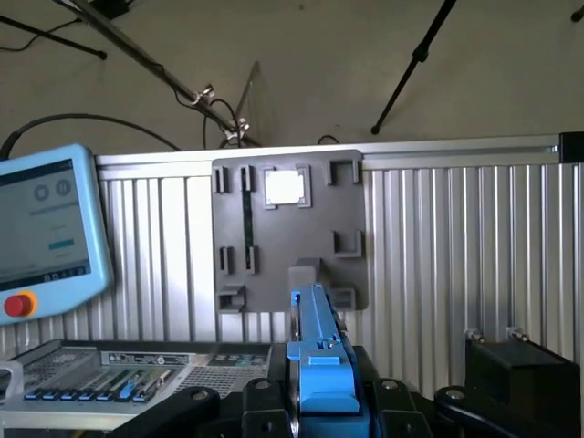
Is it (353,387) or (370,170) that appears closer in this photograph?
(353,387)

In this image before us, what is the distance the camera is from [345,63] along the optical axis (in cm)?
131.4

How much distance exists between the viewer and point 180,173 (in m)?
0.51

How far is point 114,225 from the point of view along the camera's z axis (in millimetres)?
527

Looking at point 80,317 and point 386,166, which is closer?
point 386,166

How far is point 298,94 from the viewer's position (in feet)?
4.36

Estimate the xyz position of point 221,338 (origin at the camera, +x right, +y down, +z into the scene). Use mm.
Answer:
(-101, 167, 516)

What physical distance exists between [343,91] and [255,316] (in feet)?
3.42

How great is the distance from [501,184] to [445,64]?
1.01m

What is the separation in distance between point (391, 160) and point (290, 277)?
231 millimetres

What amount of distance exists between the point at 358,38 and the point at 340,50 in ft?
0.25

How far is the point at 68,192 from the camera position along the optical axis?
496 mm

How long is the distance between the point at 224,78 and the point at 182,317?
108.3 centimetres

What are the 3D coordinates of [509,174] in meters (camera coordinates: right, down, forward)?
(0.289, -0.064, 0.471)

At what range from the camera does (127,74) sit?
1.39m

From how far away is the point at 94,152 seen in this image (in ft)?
4.63

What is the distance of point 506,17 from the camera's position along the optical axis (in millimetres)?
1263

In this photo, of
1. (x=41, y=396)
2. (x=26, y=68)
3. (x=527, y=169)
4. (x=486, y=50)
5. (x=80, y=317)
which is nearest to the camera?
(x=41, y=396)

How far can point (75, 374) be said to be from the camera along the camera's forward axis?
0.45 metres

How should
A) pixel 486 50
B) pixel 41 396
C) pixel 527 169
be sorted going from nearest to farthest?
pixel 41 396, pixel 527 169, pixel 486 50

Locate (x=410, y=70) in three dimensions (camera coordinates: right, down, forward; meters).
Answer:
(0.310, -0.398, 0.932)

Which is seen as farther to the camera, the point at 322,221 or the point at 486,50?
the point at 486,50

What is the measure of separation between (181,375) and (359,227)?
0.959ft
